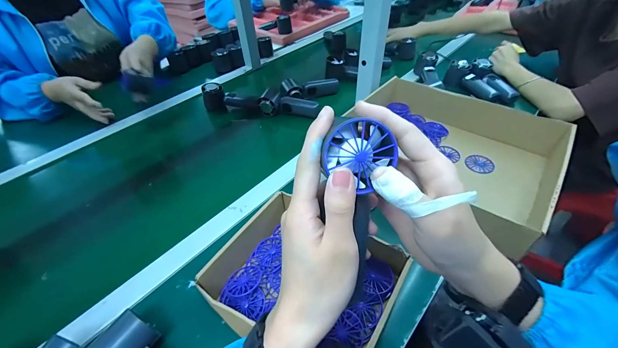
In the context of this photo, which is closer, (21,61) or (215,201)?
(21,61)

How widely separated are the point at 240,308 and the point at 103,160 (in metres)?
0.882

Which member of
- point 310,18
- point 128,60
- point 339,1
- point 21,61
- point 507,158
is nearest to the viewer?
point 507,158

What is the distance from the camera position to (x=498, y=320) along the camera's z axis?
19.2 centimetres

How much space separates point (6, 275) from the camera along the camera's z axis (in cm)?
82.3

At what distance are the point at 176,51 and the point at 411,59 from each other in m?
0.766

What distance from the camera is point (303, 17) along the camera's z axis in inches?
45.08

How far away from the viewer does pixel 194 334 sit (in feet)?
1.142

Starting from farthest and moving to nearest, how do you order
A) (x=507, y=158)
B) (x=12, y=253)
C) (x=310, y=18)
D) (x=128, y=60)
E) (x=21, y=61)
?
(x=310, y=18), (x=12, y=253), (x=21, y=61), (x=128, y=60), (x=507, y=158)

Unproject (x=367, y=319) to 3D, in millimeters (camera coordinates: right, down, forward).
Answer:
(71, 175, 334)

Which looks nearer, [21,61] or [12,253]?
[21,61]

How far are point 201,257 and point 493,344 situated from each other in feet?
1.243

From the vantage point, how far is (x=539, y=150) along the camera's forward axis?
53.4 cm

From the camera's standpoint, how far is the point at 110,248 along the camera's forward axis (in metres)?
0.969

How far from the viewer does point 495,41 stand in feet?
2.975

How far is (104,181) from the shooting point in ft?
3.168

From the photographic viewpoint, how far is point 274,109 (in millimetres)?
685

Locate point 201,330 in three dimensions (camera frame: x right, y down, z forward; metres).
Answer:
(-0.136, 0.198, 0.351)

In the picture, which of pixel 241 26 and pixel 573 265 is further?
pixel 241 26

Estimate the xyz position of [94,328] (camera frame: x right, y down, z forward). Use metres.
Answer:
(-0.272, 0.196, 0.351)

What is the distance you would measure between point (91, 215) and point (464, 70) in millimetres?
1250

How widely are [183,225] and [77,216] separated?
33.0 cm

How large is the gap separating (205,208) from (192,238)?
71.3 centimetres
